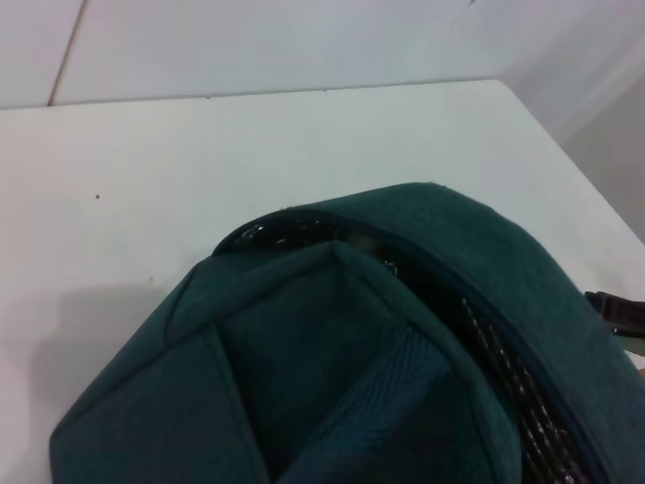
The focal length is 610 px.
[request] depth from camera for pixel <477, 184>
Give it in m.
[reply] About 0.612 m.
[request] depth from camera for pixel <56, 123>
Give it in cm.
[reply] About 36.4 cm.
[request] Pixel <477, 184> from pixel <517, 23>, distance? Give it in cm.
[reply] About 19.5 cm.
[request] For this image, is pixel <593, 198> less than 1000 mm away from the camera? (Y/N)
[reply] Y.
